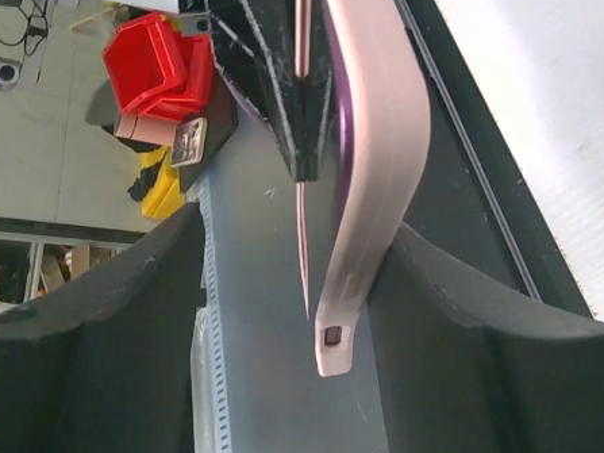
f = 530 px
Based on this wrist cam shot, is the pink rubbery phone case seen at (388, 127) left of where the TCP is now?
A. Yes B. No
B. No
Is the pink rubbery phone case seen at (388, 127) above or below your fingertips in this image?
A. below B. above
B. above
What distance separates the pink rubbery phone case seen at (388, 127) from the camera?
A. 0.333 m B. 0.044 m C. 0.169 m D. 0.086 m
D. 0.086 m
